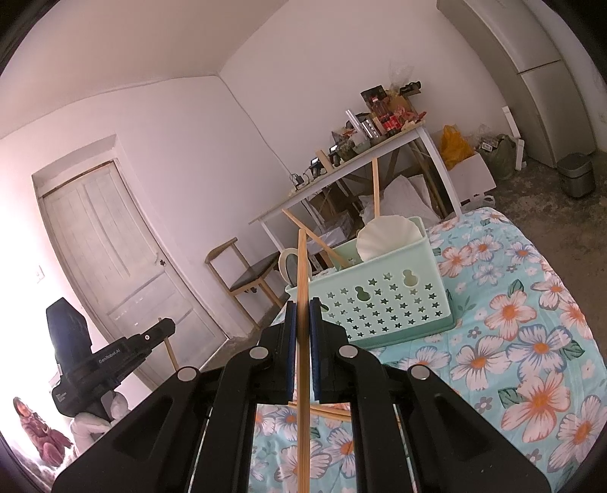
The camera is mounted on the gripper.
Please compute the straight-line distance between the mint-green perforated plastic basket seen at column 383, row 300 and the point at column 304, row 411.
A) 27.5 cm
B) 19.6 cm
B) 19.6 cm
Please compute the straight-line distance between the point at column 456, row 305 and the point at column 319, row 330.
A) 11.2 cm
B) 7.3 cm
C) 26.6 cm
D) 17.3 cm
C) 26.6 cm
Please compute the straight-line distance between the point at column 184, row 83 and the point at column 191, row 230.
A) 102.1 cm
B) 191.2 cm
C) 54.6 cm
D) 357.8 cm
B) 191.2 cm
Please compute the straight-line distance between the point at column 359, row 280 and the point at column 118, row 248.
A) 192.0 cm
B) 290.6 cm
A) 192.0 cm
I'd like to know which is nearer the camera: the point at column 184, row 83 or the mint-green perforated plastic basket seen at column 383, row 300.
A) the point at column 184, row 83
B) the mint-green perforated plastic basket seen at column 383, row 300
B) the mint-green perforated plastic basket seen at column 383, row 300
